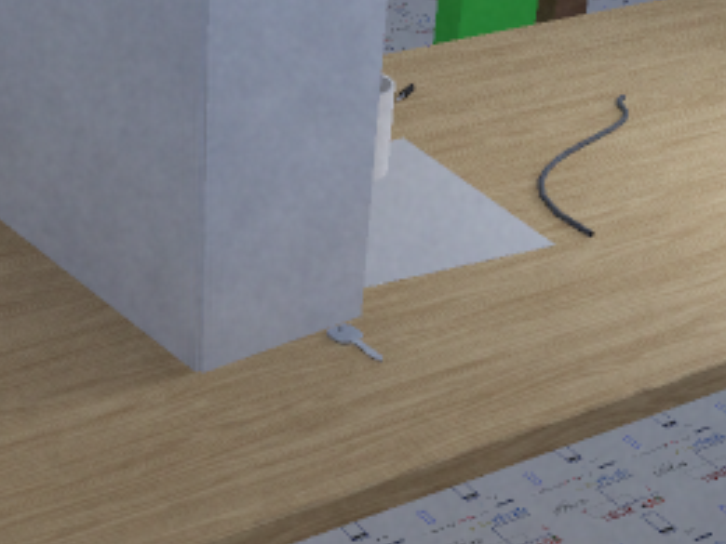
(1) How far away does the spot at (286, 333) sit from the point where this was shot (centimeters)? A rough figure will do.
Solution: 115 cm
(2) What's the range from the camera to the spot at (43, 157) (centimeters)? A rough figure will do.
Solution: 121 cm
(3) Let me know the depth of the spot at (208, 213). (Unit: centimeters) A rough figure will do.
Solution: 105 cm
(4) So which is further, the spot at (18, 205) or the spot at (202, 322)?
Solution: The spot at (18, 205)
(5) is the spot at (339, 294) nearer to camera compared to the spot at (411, 87)
Answer yes or no.
Solution: Yes
